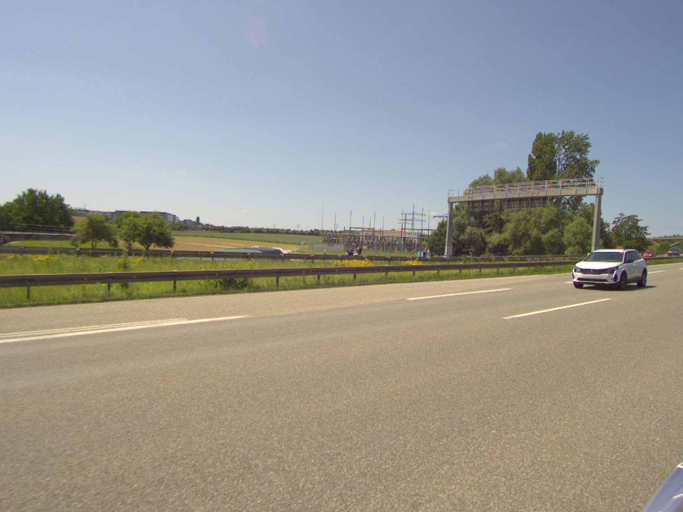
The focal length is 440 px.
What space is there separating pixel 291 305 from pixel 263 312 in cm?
131

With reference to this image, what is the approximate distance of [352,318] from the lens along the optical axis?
31.5 ft

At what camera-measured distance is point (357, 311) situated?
11068mm

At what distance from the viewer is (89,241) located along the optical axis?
64078 millimetres

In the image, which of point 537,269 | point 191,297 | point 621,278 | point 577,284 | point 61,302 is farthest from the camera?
point 537,269

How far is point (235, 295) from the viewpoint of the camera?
1441cm

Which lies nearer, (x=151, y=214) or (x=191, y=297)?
(x=191, y=297)

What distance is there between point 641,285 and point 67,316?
21817 mm

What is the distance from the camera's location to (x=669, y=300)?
13.7 m

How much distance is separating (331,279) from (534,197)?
3681 cm

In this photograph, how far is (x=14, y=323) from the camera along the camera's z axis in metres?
8.90

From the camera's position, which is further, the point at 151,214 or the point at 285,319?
the point at 151,214

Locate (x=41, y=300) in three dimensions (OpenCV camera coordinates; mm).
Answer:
(-8133, 1156, 11899)

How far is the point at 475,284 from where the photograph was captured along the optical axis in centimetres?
1960

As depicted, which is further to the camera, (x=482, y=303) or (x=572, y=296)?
(x=572, y=296)

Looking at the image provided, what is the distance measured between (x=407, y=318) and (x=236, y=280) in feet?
26.7

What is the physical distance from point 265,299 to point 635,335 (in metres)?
9.21

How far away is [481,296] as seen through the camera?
1475 cm

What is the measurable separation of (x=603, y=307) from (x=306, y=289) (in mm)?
9625

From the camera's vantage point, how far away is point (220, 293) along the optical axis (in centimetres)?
1470

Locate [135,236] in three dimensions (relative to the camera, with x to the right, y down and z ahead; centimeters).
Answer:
(-3548, -319, 7560)

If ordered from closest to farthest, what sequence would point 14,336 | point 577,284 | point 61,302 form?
point 14,336, point 61,302, point 577,284

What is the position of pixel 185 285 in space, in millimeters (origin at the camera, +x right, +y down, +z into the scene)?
(-5968, 1090, 16868)
